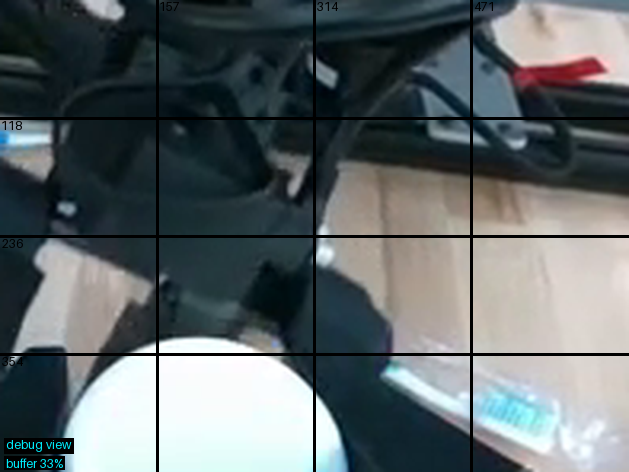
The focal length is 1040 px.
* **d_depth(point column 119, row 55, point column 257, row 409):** 22.3 centimetres
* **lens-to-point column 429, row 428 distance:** 8.8 centimetres
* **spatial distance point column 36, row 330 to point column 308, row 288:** 15.2 centimetres
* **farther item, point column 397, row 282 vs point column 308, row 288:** point column 397, row 282
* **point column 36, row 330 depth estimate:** 43.3 centimetres
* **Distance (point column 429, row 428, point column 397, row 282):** 41.2 centimetres
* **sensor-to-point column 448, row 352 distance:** 47.3 centimetres
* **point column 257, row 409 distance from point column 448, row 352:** 39.5 centimetres
